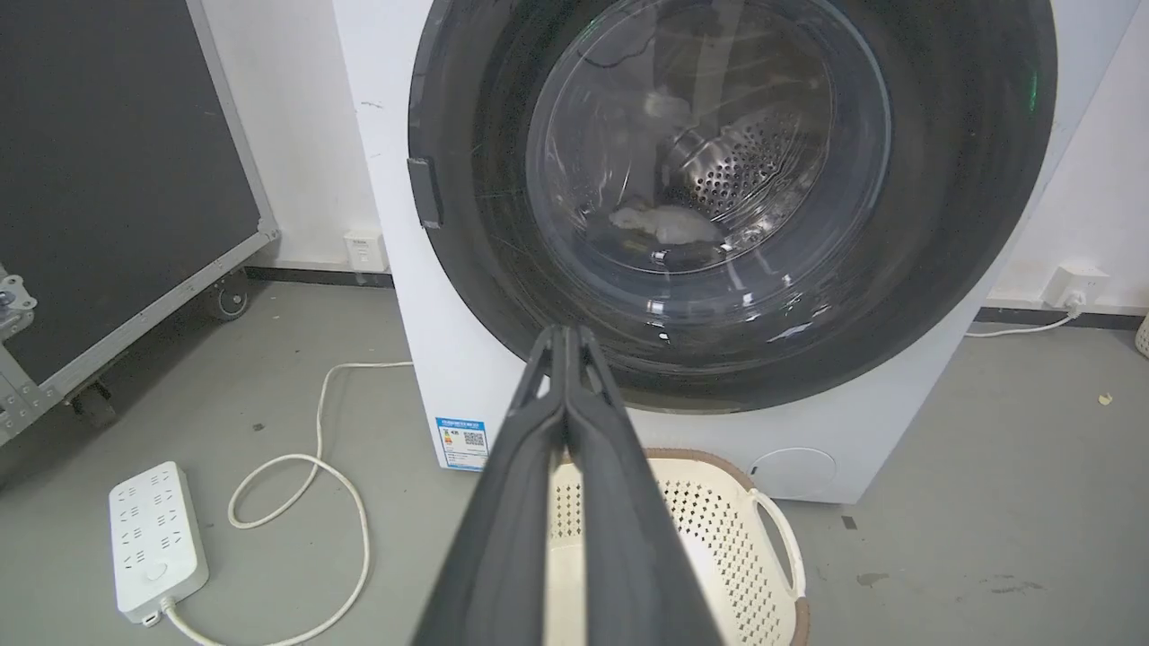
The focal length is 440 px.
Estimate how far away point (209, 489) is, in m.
0.674
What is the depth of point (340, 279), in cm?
118.2
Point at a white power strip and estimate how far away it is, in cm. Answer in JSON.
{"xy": [157, 550], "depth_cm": 56.2}
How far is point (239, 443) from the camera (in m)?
0.750
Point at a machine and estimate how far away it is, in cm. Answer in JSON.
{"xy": [728, 180], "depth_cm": 41.5}
